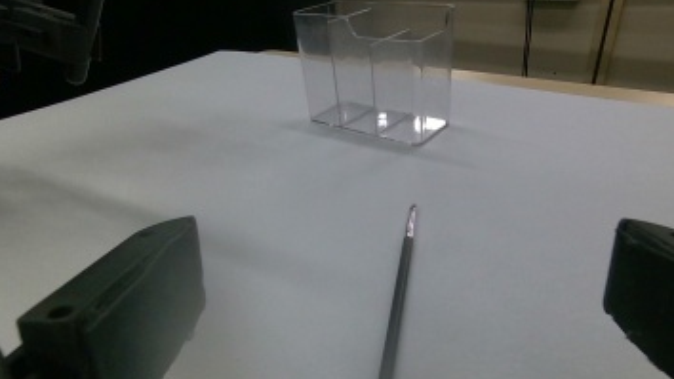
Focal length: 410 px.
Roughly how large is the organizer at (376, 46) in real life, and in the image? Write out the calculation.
Actual size ~ 13.1 cm
Opposite edges: (303, 68), (449, 75)
Apparent size = sqrt((449 - 303)**2 + (75 - 68)**2) = 146 px
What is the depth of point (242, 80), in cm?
54.0
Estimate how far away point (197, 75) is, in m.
0.581
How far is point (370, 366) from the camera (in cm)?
17.7
